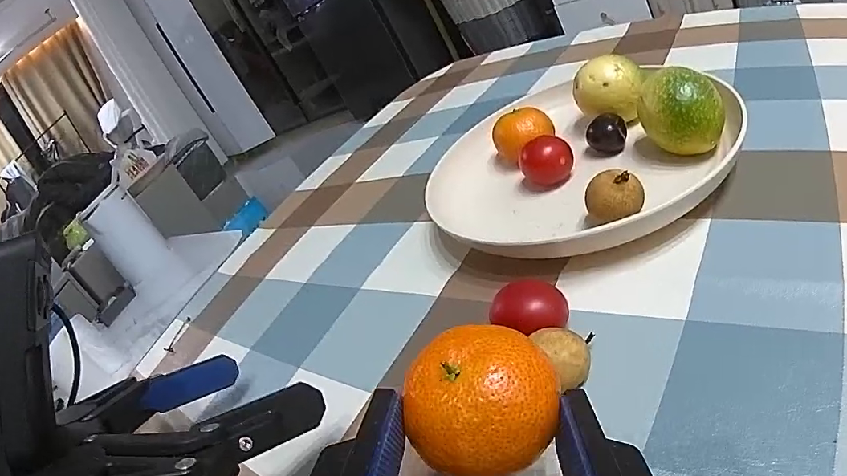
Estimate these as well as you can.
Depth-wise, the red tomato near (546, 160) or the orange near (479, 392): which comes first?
The orange.
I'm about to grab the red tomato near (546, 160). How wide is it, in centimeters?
About 3.1 cm.
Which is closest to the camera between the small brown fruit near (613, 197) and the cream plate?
The small brown fruit.
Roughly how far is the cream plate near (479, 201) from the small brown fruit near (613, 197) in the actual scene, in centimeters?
About 11.0 cm.
